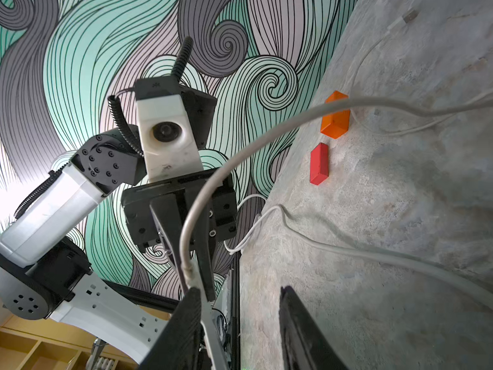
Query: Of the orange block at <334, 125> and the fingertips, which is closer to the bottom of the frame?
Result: the fingertips
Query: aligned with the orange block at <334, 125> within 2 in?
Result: no
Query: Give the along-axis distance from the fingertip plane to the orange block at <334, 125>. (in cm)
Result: 24.5 cm
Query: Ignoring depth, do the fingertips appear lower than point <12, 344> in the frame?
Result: no
